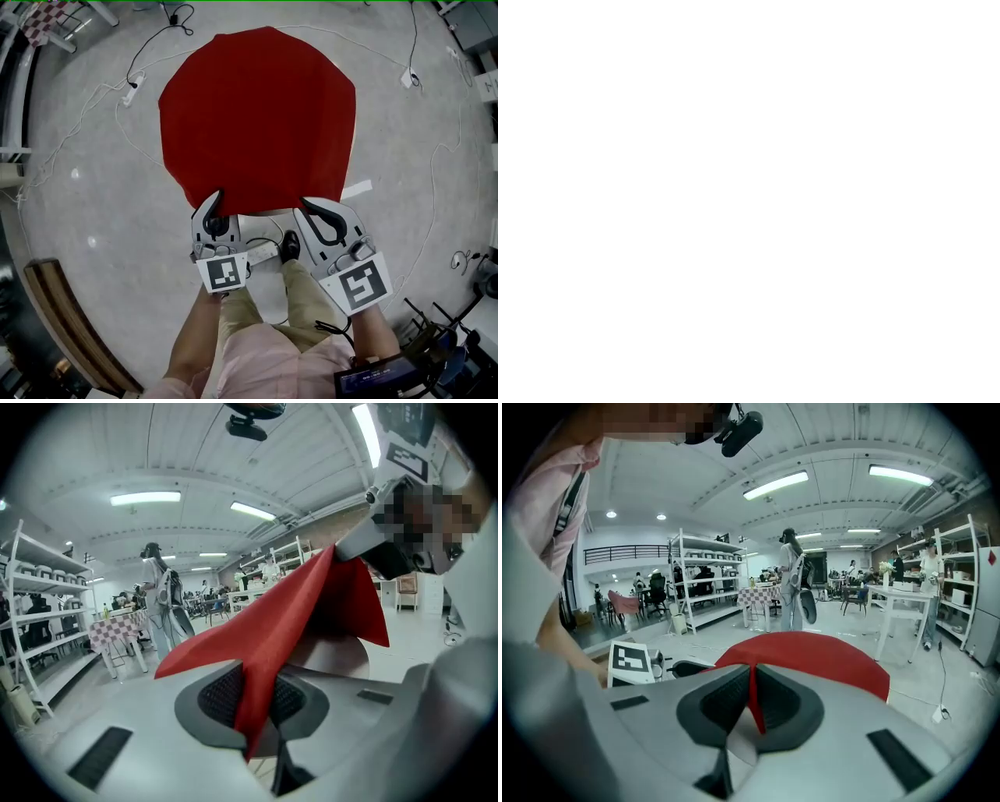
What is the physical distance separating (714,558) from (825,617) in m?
2.937

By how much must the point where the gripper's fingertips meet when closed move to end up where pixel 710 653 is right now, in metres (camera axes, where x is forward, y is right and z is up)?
(1.460, -0.588, -0.648)

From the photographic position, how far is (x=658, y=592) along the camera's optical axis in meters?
2.901

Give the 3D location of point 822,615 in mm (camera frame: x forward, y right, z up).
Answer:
(2580, 1695, -258)

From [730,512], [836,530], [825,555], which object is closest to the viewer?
[730,512]

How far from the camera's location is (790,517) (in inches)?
114.95

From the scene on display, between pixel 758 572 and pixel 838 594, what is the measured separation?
3.590 meters

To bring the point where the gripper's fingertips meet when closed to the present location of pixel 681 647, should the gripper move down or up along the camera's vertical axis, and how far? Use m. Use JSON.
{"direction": "down", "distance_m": 0.666}

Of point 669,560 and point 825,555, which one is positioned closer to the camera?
point 669,560

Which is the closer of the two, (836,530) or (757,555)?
(836,530)

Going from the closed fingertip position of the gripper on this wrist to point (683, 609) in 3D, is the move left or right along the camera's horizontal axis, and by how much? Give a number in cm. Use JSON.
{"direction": "left", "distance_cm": 145.8}

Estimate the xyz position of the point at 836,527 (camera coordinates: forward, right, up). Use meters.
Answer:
(3.455, 3.235, 2.961)

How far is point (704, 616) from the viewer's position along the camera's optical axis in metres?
2.683

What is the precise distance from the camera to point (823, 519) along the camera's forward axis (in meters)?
3.110

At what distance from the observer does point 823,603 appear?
355.9 centimetres

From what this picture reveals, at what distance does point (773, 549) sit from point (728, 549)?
2638 mm

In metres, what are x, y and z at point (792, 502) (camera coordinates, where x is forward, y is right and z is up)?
(2.401, 1.064, 2.656)

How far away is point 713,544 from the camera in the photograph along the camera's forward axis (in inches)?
100.39

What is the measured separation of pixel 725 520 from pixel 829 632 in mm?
4108

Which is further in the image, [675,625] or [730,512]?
[730,512]

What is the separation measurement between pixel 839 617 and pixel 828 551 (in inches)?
152.95

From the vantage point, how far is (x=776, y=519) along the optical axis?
3.136 m

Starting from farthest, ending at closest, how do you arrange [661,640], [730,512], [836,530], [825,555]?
[825,555] > [836,530] > [730,512] > [661,640]

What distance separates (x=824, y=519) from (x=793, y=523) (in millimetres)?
1047

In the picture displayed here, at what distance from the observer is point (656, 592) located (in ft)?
9.485

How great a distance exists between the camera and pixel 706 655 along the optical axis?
60.56 inches

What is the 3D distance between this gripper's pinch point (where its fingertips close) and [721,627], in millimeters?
2445
